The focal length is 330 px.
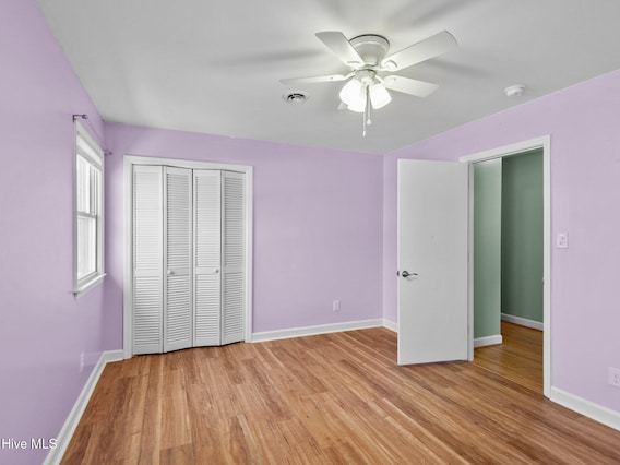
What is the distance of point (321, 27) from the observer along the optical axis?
176 cm

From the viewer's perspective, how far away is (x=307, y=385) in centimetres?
282

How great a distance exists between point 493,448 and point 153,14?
121 inches

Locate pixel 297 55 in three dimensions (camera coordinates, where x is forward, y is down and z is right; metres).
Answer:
(2.04, -1.09, -0.08)

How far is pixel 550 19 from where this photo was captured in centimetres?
170

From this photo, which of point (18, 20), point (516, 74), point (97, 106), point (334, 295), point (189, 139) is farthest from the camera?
point (334, 295)

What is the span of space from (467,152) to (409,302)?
1.62 m

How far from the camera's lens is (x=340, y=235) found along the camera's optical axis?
4.41m

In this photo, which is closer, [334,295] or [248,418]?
[248,418]

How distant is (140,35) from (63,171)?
0.95 meters

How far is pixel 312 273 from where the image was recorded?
13.9 ft

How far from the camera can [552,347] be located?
2.61 metres

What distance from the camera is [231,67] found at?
7.18 feet

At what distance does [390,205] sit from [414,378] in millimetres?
2302

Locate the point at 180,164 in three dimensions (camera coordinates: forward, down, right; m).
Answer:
(3.57, -0.74, -1.40)

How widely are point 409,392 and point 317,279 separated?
1.85 m

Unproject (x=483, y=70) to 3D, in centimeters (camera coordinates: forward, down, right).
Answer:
(223, -108, 115)

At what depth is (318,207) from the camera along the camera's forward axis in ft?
14.0

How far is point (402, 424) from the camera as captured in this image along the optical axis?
2261 millimetres

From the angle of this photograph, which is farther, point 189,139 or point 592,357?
point 189,139

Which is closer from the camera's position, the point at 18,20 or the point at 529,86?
the point at 18,20

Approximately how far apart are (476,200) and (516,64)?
183cm

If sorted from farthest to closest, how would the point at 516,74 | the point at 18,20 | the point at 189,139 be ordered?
1. the point at 189,139
2. the point at 516,74
3. the point at 18,20
